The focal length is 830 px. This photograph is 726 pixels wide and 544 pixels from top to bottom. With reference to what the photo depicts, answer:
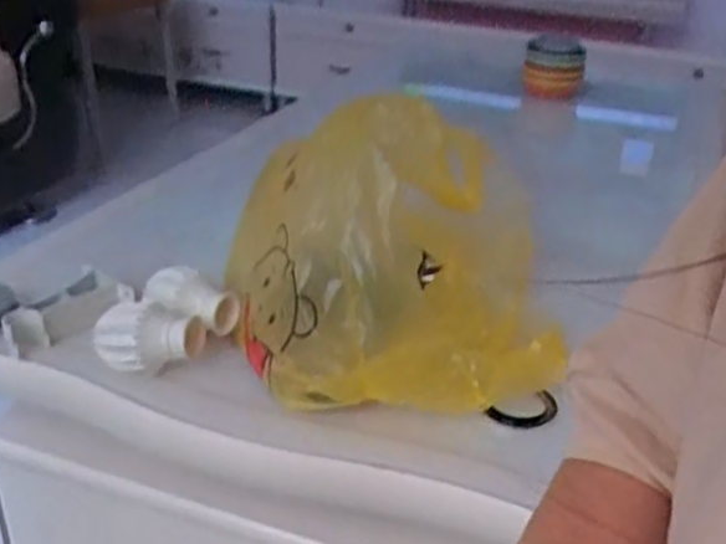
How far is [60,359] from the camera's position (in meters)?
0.72

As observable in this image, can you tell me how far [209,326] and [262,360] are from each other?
90mm

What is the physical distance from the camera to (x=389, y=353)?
60.7 centimetres

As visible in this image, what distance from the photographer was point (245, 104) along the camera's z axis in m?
2.73

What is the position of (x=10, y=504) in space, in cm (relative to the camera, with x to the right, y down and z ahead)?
(-34.9, 23.1, 83.6)

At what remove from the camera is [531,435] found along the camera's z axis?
63.1 centimetres

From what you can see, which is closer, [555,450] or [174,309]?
[555,450]

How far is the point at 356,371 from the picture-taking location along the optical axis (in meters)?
0.62

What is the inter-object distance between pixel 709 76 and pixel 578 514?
2302mm

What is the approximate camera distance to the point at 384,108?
696mm

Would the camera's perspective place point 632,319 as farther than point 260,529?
No

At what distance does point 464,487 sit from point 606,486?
0.24 metres

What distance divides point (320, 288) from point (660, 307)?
0.29 metres

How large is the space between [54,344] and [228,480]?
0.637ft

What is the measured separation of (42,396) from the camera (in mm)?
721

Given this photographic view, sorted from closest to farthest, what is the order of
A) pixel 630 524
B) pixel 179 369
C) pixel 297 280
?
1. pixel 630 524
2. pixel 297 280
3. pixel 179 369

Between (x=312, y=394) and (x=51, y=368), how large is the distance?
0.24m

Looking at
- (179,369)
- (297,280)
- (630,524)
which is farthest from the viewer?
(179,369)

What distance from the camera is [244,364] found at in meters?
0.71

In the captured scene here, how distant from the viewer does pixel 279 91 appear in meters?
2.85

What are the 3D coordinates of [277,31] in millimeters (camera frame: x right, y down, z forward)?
(-279, -789, 2733)

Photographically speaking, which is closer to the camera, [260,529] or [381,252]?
[381,252]

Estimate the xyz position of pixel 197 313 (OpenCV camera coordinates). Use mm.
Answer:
(-141, 35, 713)
